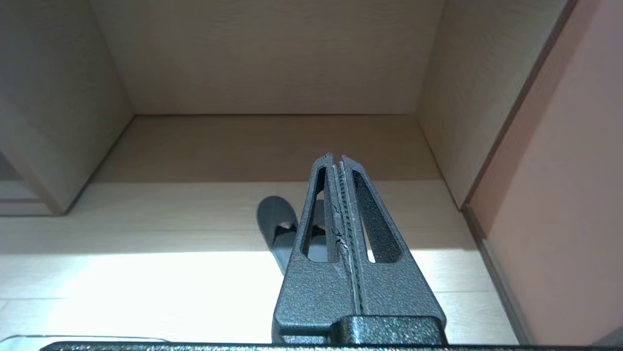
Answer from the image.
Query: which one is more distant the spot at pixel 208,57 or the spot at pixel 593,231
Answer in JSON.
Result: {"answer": "spot at pixel 208,57"}
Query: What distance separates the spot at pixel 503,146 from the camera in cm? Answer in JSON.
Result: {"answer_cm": 75.1}
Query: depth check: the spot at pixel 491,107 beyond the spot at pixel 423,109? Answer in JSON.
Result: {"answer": false}
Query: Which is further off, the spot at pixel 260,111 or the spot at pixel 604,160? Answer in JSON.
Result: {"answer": "spot at pixel 260,111"}
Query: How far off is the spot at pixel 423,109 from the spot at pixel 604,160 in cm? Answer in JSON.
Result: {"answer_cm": 74.1}
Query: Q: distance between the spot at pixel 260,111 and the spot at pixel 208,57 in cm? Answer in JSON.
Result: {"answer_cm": 27.8}
